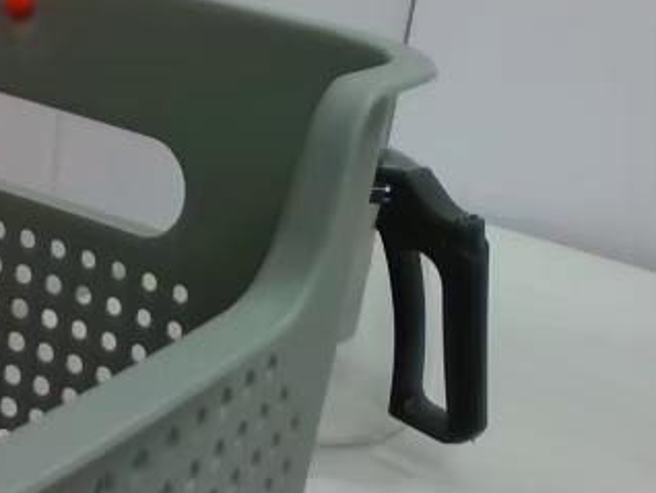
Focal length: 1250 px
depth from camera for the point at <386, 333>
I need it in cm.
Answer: 64.2 cm
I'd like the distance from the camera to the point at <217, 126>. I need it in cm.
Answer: 31.1 cm
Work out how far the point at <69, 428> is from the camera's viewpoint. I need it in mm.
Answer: 160 mm
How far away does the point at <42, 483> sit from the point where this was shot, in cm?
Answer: 14.8 cm
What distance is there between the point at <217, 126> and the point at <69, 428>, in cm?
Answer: 16.1 cm
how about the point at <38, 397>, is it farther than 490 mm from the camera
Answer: No
